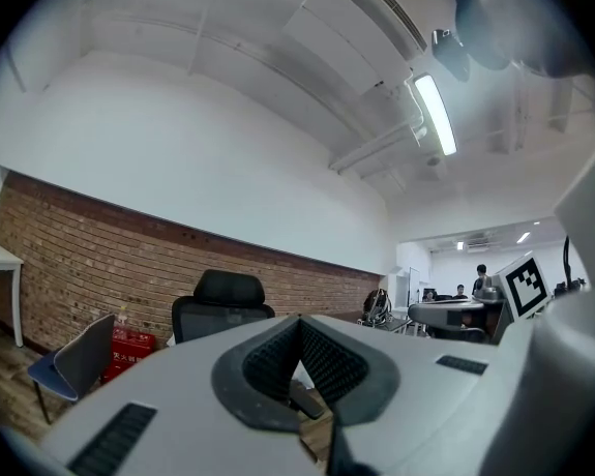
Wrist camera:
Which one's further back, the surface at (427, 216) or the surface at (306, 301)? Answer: surface at (427, 216)
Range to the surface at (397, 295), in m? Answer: 2.86
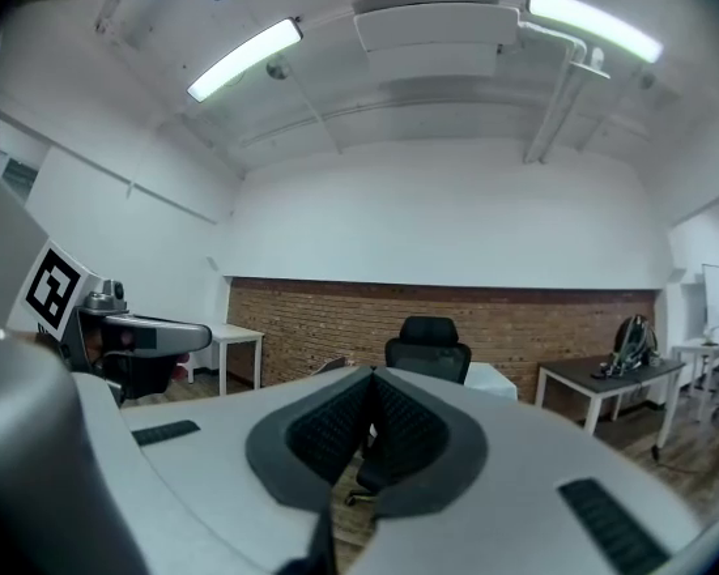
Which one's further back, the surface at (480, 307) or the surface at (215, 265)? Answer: surface at (215, 265)
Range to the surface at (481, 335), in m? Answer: 1.54
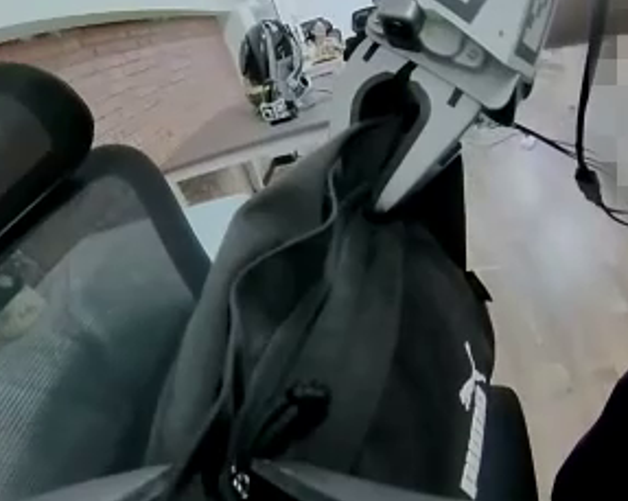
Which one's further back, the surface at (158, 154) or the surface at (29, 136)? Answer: surface at (158, 154)
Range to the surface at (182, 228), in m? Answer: 0.44
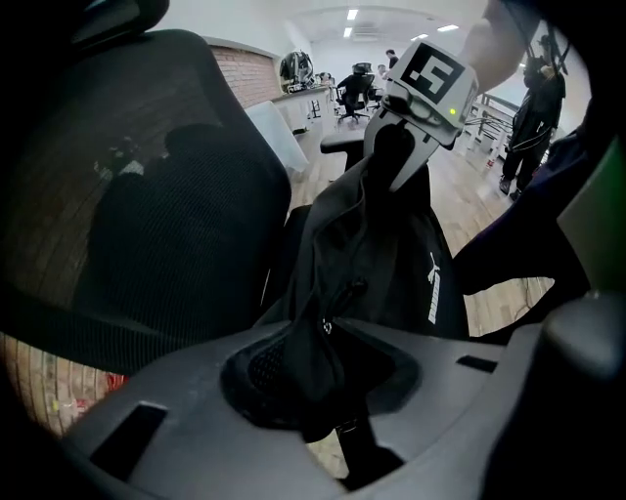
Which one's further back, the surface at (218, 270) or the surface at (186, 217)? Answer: surface at (218, 270)
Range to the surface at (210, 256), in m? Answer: 0.18
